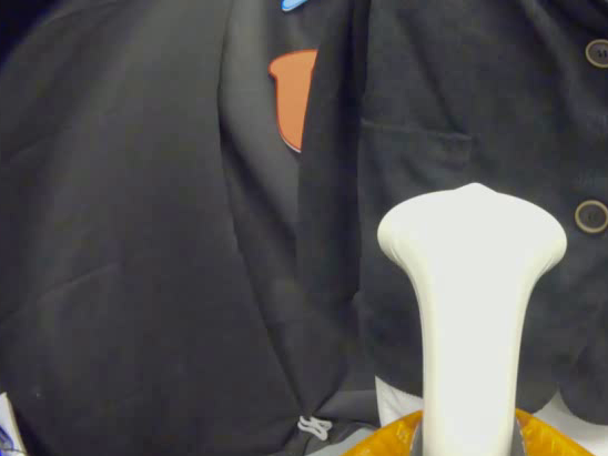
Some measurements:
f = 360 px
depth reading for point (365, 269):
0.269 m
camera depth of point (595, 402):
0.174 m
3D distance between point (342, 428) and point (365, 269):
1.312 m
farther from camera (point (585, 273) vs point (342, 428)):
point (342, 428)
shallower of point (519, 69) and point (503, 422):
point (503, 422)
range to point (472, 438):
0.085 m
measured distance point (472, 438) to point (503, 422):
0.013 m
